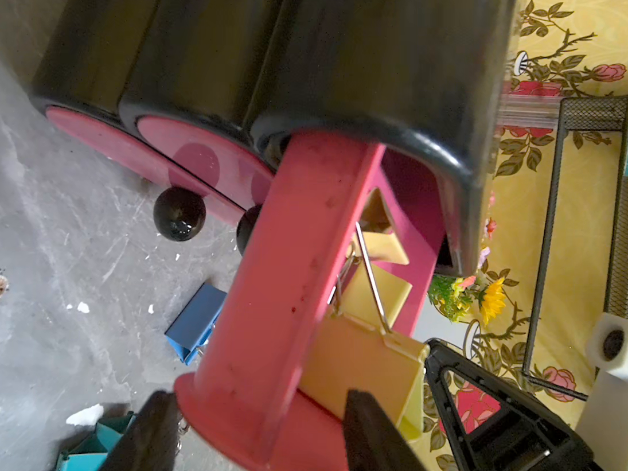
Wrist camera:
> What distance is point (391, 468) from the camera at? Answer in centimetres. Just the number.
8
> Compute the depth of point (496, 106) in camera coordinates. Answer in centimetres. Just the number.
11
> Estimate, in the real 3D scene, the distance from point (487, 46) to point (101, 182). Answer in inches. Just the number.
8
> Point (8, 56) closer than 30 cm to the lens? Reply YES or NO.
YES.
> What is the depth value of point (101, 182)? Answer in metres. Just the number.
0.20
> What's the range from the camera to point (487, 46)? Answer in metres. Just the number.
0.10
